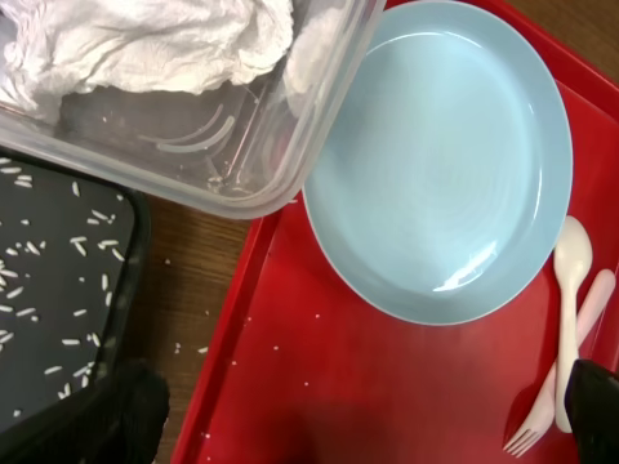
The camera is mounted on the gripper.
The left/right displacement of the white spoon seen at column 573, row 279 relative to the tool tip is 15 centimeters to the right.
